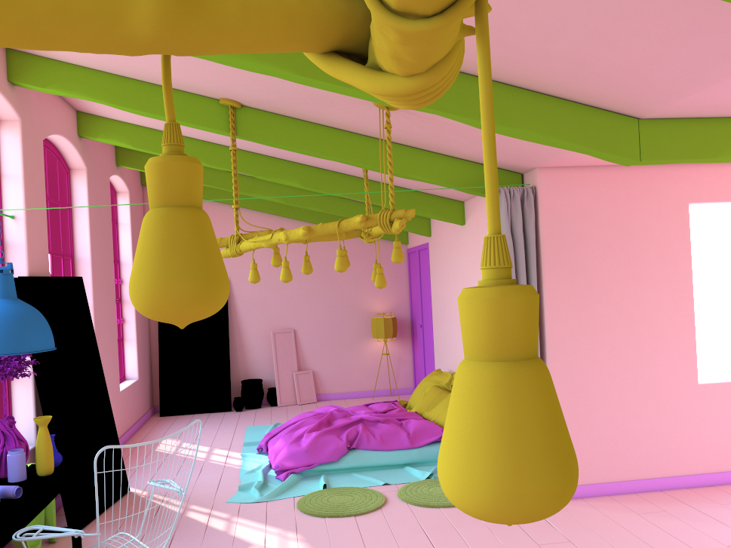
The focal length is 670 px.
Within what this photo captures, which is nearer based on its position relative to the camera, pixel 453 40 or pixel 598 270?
pixel 453 40

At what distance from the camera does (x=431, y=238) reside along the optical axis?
9992 mm

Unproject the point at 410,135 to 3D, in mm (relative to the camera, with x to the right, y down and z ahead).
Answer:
(380, -1185, 5733)

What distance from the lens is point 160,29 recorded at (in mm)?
614

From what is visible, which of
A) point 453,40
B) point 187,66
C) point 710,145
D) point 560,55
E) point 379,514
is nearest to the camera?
point 453,40

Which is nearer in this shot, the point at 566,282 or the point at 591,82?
the point at 591,82

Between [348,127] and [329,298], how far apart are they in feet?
19.9

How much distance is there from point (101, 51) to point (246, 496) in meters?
6.29

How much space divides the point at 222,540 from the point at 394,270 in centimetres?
708

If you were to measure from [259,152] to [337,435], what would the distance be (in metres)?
3.36

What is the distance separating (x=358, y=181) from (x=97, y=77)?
128 inches

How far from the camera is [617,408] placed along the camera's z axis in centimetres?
595

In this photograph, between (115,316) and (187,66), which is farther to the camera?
(115,316)

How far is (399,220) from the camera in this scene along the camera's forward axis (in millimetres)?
4830

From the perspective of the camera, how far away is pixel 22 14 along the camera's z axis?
0.57 metres

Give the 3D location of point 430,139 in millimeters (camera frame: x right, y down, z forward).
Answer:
(554, -1148, 5739)

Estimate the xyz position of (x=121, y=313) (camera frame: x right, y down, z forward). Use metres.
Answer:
(-3.72, 0.60, 10.19)

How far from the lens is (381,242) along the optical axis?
11.8 m

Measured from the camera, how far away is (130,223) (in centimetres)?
1025

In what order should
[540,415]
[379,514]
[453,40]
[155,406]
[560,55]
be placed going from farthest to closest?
[155,406]
[379,514]
[560,55]
[453,40]
[540,415]

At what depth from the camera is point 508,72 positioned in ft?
12.9

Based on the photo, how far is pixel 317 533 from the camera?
534 cm

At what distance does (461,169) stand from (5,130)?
4.07 metres
